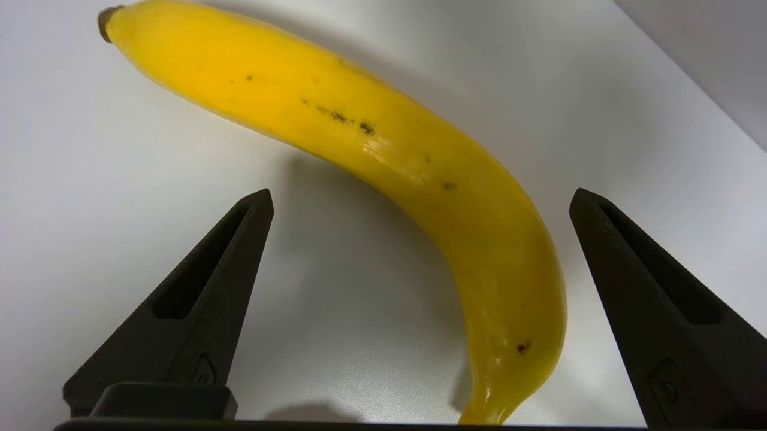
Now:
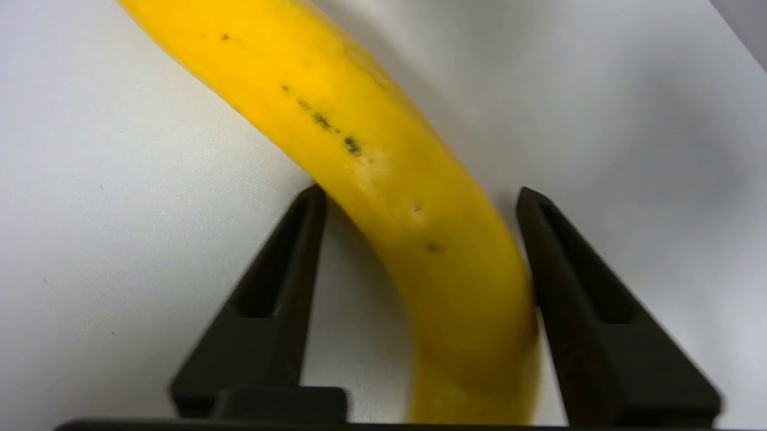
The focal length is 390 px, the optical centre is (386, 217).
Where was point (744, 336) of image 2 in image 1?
hidden
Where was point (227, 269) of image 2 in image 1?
hidden
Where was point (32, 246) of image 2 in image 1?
[91, 258]
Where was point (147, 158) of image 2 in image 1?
[176, 180]
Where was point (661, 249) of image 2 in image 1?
hidden
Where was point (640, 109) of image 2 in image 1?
[575, 104]
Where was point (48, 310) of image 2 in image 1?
[106, 309]
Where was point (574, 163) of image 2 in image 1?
[524, 153]
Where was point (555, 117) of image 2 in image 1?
[504, 117]
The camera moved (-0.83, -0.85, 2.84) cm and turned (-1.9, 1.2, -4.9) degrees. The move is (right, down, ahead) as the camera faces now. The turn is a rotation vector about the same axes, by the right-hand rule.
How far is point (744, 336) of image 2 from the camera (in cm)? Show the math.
Match in image 1: hidden, so can't triangulate
Estimated depth ≈ 14.1 cm
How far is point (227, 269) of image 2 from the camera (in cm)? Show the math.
Match in image 1: hidden, so can't triangulate
Estimated depth ≈ 12.9 cm
